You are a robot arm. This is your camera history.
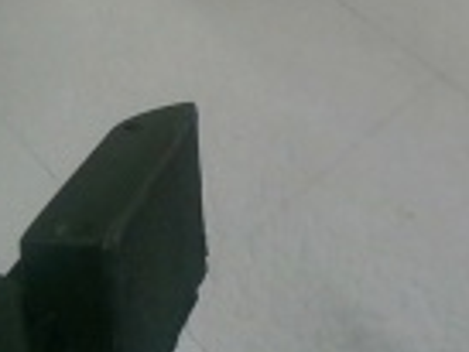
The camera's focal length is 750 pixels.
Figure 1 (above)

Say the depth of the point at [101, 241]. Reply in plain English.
Measured from the camera, the point at [101, 241] is 72 mm away.
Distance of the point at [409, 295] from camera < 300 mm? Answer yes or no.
Yes.
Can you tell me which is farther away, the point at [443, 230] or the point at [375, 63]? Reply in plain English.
Given the point at [443, 230] and the point at [375, 63], the farther one from the lens is the point at [375, 63].
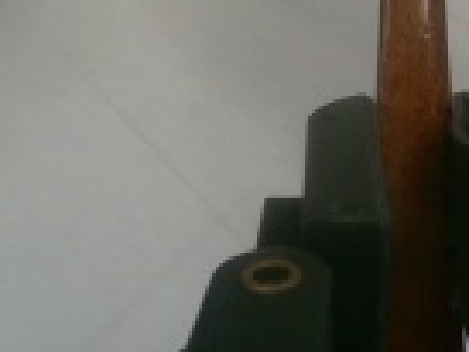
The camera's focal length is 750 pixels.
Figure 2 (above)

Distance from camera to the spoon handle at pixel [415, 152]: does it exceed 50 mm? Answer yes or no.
Yes.
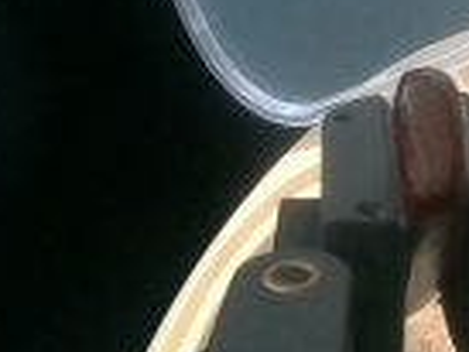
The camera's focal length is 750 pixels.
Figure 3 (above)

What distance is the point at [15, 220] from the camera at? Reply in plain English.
The range from the camera to the point at [15, 220] is 1238 mm.
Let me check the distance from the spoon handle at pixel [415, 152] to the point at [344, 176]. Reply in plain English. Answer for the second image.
The actual distance between the spoon handle at pixel [415, 152] and the point at [344, 176] is close to 16 mm.
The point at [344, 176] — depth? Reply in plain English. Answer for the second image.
The depth of the point at [344, 176] is 81 mm.
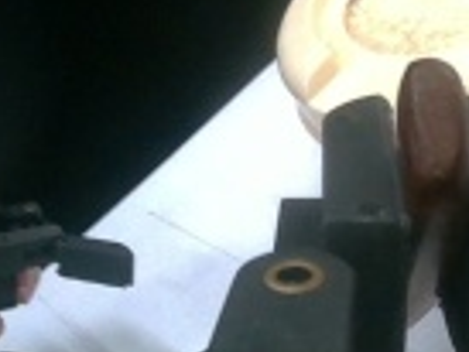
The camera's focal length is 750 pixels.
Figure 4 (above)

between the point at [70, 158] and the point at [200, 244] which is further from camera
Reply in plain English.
Comparing the point at [200, 244] and the point at [70, 158], the more distant object is the point at [70, 158].
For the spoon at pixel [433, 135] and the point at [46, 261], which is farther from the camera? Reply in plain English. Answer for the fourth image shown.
Comparing the spoon at pixel [433, 135] with the point at [46, 261], the object at greater depth is the point at [46, 261].
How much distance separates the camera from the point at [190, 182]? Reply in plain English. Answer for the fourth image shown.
Looking through the camera, the point at [190, 182] is about 572 mm away.
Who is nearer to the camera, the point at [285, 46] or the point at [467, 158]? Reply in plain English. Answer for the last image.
Measured from the camera, the closer of the point at [285, 46] and the point at [467, 158] is the point at [467, 158].
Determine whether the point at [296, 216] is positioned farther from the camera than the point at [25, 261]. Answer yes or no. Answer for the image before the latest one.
No.
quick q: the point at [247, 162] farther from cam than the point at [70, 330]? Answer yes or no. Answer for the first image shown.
Yes.
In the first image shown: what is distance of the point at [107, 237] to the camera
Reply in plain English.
The distance between the lens and the point at [107, 237] is 72 mm.
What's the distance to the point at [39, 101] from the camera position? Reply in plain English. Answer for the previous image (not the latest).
Judging by eye, the point at [39, 101] is 1276 mm from the camera.
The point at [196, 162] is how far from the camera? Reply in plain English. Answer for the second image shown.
The camera's distance to the point at [196, 162] comes out to 229 mm.
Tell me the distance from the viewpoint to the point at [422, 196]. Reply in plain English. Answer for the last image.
The distance from the camera to the point at [422, 196] is 86 mm.
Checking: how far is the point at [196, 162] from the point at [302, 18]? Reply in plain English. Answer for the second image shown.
The distance separating the point at [196, 162] and the point at [302, 18] is roughly 56 mm.
